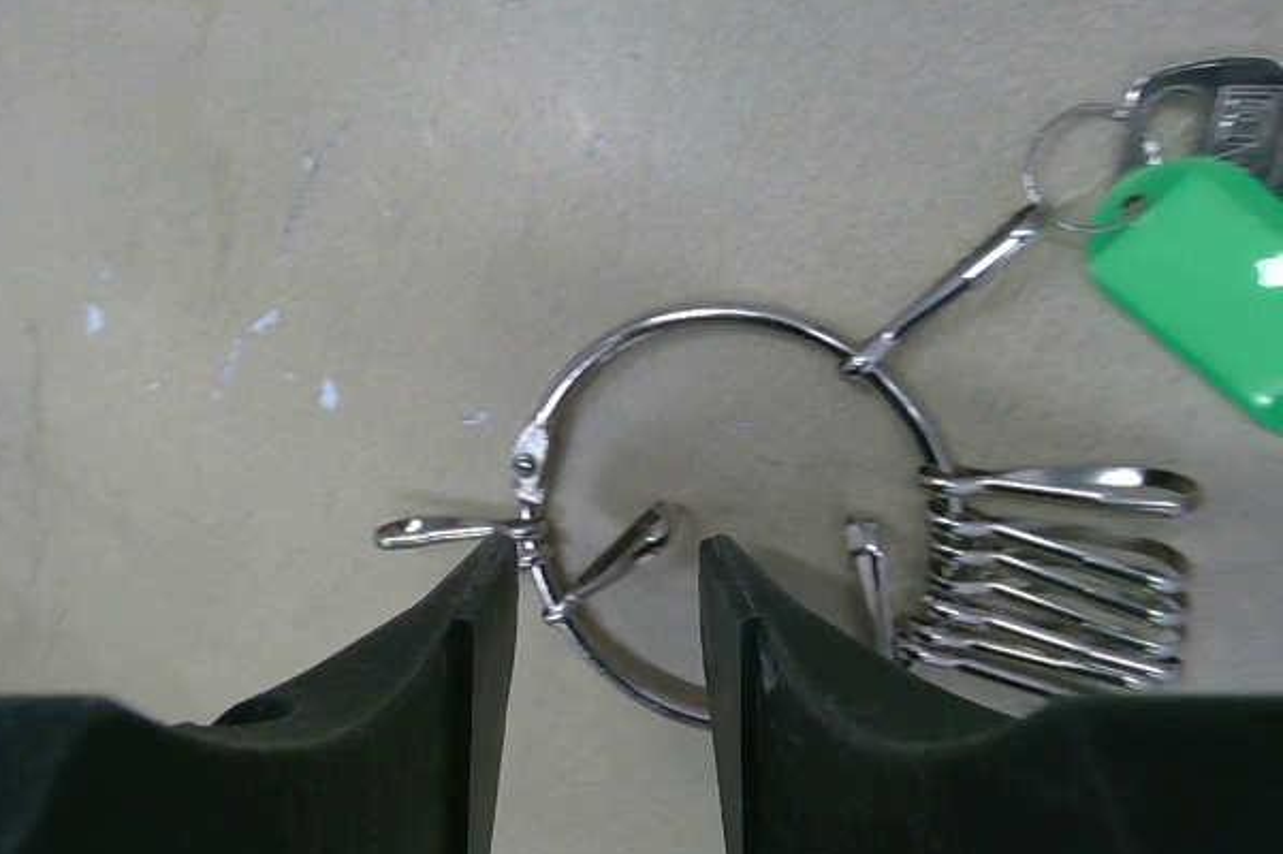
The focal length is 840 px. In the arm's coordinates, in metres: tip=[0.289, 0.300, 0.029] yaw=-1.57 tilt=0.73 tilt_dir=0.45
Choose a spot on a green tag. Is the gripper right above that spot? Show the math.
Green tag: pixel (1194, 267)
Going straight down, the gripper lands at: (638, 528)
Error right in the image ≈ 0.085 m
Error up in the image ≈ 0.050 m
Image right, in the arm's axes = (cos(yaw), sin(yaw)) = (cos(-1.57), sin(-1.57)) = (0.001, -1.000)
Image up, in the arm's axes = (-sin(yaw), cos(yaw)) = (1.000, 0.001)
Move = error right × image right + error up × image up = 0.085 × (0.001, -1.000) + 0.050 × (1.000, 0.001) = (0.050, -0.085) m
Goal = tip + move = (0.289, 0.300) + (0.050, -0.085) = (0.339, 0.215) m
Length of the move = √(0.050² + (-0.085)²) = 0.099 m
Lined up (within 0.02 m)? 0.099 ≥ 0.02, so no
